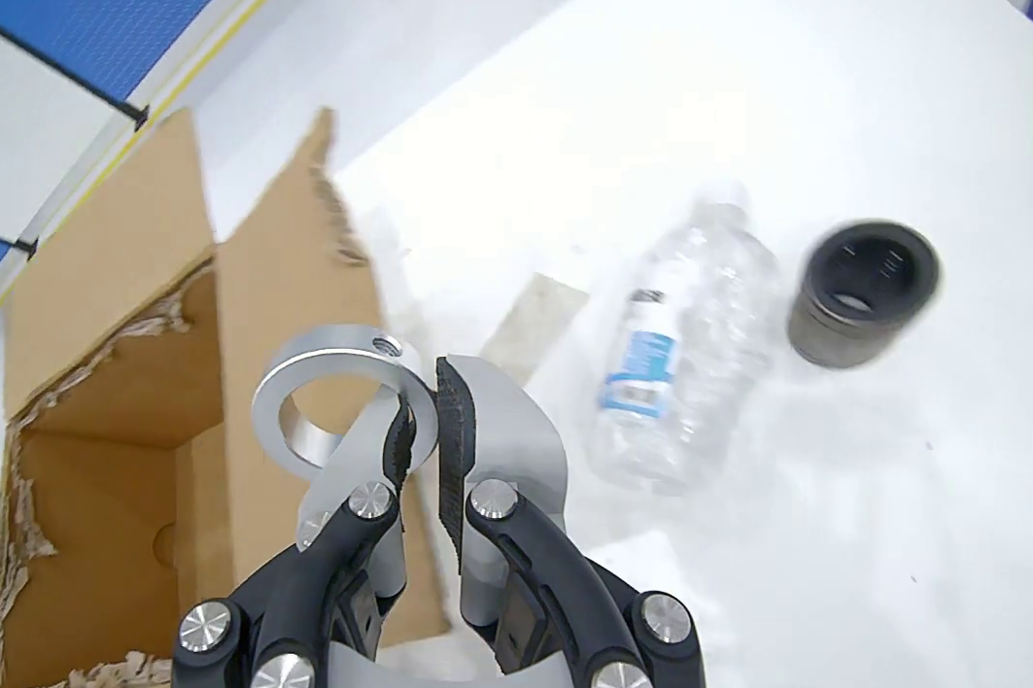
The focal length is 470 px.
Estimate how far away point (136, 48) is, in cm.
236.9
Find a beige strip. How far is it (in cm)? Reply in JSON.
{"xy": [539, 318], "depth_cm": 34.6}
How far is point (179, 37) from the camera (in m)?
2.401
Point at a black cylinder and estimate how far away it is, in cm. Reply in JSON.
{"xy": [864, 292], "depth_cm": 21.5}
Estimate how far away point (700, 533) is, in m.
0.260
